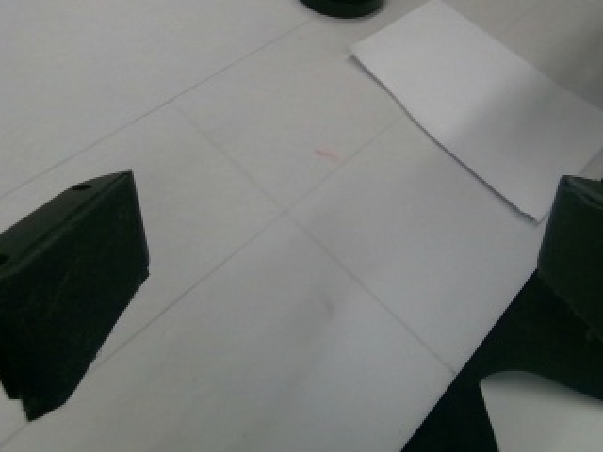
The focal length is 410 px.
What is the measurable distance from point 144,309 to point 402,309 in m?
0.11

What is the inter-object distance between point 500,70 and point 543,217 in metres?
0.11

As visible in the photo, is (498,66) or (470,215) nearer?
(470,215)

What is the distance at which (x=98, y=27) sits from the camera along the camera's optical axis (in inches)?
9.66

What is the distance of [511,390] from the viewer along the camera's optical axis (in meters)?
0.20

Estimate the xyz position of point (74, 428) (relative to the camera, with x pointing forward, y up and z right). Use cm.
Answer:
(15.2, -7.5, -8.4)

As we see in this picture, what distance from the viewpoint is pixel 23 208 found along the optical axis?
7.44 inches

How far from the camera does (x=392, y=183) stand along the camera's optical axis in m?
0.22

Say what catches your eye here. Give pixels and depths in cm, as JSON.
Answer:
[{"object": "white paper sheet", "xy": [490, 104], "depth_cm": 24.8}]

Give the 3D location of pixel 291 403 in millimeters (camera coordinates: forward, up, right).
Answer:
(163, -71, -4)

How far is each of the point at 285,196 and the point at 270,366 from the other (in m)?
0.08

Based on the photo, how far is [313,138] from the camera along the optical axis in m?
0.22

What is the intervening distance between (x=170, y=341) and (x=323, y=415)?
2.71 inches

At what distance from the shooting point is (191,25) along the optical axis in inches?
10.00

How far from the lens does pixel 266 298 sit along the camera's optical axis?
0.18 m

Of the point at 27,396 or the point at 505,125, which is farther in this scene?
the point at 505,125

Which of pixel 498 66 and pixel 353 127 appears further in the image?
pixel 498 66

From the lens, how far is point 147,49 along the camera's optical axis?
9.48 inches
